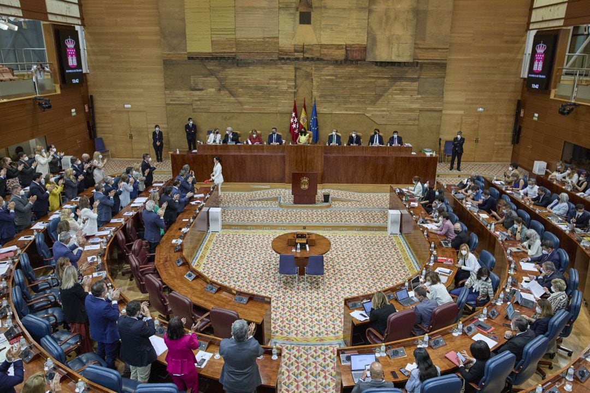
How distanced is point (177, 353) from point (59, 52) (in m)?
16.1

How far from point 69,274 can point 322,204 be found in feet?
29.9

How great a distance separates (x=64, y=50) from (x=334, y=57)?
10803 millimetres

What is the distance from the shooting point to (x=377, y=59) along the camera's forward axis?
17.9 meters

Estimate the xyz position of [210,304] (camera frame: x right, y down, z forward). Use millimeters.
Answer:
(-1379, 1758, 6941)

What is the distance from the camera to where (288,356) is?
22.7ft

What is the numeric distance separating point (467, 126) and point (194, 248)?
46.3 ft

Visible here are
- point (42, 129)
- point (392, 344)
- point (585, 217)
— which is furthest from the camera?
point (42, 129)

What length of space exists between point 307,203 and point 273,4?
8.76m

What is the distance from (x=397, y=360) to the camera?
5.46m

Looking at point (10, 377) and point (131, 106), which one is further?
point (131, 106)

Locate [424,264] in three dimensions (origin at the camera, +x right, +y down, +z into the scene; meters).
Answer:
(2.65, 1.39, 8.73)

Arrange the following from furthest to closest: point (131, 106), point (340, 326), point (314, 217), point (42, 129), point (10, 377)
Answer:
point (131, 106) → point (42, 129) → point (314, 217) → point (340, 326) → point (10, 377)

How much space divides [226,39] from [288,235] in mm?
10925

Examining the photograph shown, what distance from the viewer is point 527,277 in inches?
296

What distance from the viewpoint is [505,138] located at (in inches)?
762

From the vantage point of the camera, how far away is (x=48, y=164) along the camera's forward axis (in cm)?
1428

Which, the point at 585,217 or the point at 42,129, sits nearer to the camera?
the point at 585,217

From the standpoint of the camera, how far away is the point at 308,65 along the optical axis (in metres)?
18.0

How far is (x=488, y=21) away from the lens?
17891 mm

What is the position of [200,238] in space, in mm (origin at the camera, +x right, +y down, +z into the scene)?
(-2513, 1115, 11266)

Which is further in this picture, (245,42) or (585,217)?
(245,42)

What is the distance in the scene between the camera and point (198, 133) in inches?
753
